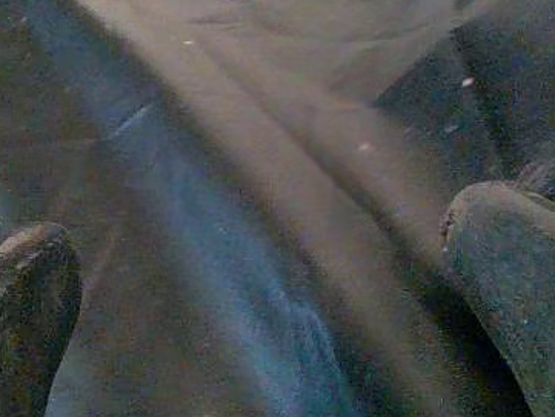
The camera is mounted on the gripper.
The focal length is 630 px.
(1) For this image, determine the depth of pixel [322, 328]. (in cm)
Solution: 11.4 cm from the camera.
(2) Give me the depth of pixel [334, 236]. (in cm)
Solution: Close to 12.8 cm.
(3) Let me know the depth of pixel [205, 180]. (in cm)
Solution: About 14.6 cm.
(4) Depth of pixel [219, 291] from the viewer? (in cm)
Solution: Close to 12.9 cm.
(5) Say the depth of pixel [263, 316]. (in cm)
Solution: Close to 12.2 cm.
